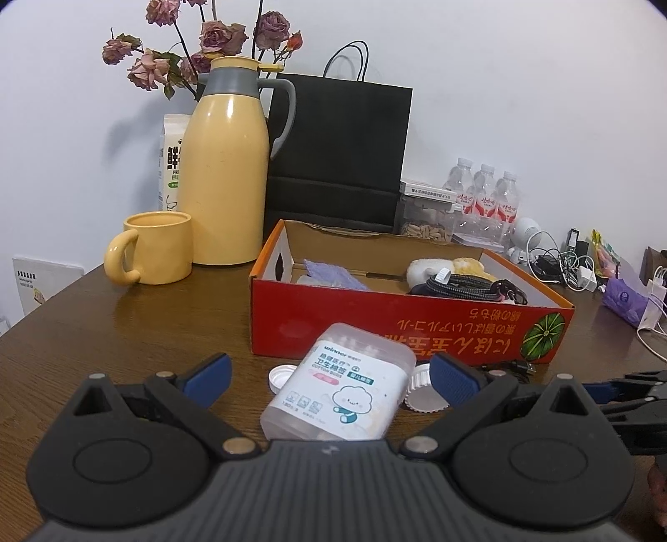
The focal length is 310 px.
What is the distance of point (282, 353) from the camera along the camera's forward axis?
0.248 metres

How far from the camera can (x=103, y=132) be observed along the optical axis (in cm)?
56.3

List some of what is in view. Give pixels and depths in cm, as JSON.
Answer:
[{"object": "wooden table", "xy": [125, 325], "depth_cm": 25.5}, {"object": "yellow thermos", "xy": [227, 175], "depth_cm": 38.5}, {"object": "black paper bag", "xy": [342, 154], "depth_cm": 51.9}, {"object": "cotton swab box", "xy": [340, 388], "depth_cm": 15.7}]

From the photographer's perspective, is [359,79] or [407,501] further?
[359,79]

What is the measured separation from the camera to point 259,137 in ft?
1.311

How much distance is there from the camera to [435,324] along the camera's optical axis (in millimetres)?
243

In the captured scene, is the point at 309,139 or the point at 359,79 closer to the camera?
the point at 309,139

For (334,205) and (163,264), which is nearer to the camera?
(163,264)

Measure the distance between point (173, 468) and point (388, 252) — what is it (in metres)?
0.428

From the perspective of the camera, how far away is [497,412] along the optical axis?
0.239 ft

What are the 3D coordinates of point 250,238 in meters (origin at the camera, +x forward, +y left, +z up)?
(0.442, 0.118, 0.058)

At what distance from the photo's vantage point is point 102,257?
26.74 inches

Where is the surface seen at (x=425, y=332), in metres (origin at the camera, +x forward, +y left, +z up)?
(0.245, -0.078, -0.045)

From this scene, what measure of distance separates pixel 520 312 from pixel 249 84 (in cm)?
43.8

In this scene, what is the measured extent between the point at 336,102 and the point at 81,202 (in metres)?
0.704

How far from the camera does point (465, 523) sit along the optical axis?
0.117 ft

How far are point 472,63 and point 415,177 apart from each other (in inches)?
12.74

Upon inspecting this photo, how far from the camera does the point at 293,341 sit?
24.4 centimetres
